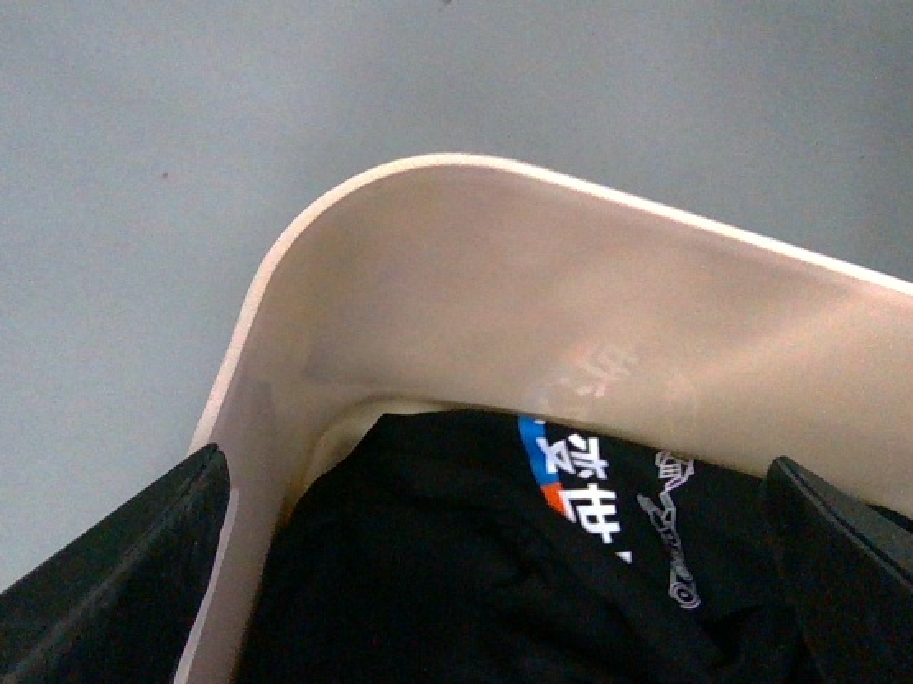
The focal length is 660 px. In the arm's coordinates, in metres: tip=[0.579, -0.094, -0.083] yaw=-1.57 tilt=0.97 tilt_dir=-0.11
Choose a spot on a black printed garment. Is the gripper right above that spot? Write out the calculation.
Black printed garment: at (431, 604)
Going straight down, the gripper lands at: (371, 590)
Gap right in the picture ≈ 0.026 m
Gap up in the picture ≈ -0.005 m
Picture right, in the arm's axes = (cos(yaw), sin(yaw)) = (cos(-1.57), sin(-1.57)) = (0.001, -1.000)
Picture up, in the arm's axes = (-sin(yaw), cos(yaw)) = (1.000, 0.001)
Move = gap right × picture right + gap up × picture up = 0.026 × (0.001, -1.000) + (-0.005) × (1.000, 0.001) = (-0.005, -0.026) m
Goal = tip + move = (0.579, -0.094) + (-0.005, -0.026) = (0.574, -0.120) m
Length of the move = √((-0.005)² + (-0.026)²) = 0.026 m
Lined up (within 0.02 m)? 0.026 ≥ 0.02, so no
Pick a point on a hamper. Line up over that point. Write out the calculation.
Hamper: at (565, 291)
Going straight down, the gripper lands at: (371, 590)
Gap right in the picture ≈ 0.042 m
Gap up in the picture ≈ 0.077 m
Picture right, in the arm's axes = (cos(yaw), sin(yaw)) = (cos(-1.57), sin(-1.57)) = (0.001, -1.000)
Picture up, in the arm's axes = (-sin(yaw), cos(yaw)) = (1.000, 0.001)
Move = gap right × picture right + gap up × picture up = 0.042 × (0.001, -1.000) + 0.077 × (1.000, 0.001) = (0.077, -0.042) m
Goal = tip + move = (0.579, -0.094) + (0.077, -0.042) = (0.656, -0.136) m
Length of the move = √(0.077² + (-0.042)²) = 0.088 m
Lined up before moving (within 0.02 m)? 0.088 ≥ 0.02, so no
